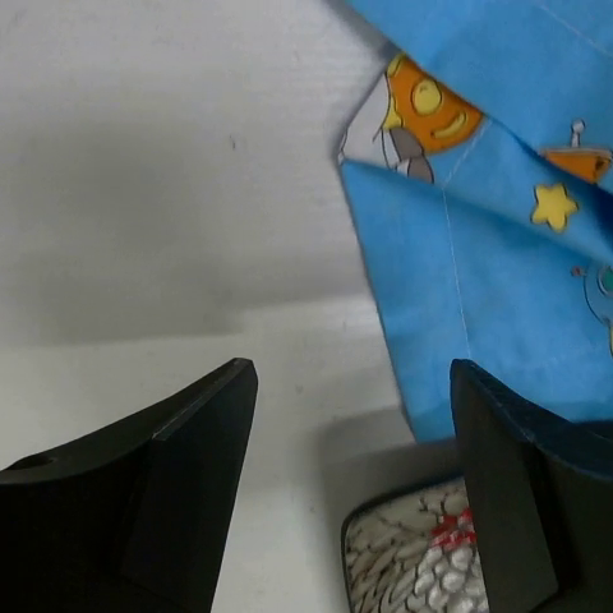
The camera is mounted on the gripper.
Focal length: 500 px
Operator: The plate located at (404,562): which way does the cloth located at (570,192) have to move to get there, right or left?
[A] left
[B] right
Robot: A
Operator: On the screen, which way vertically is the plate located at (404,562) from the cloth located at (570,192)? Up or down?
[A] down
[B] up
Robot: A
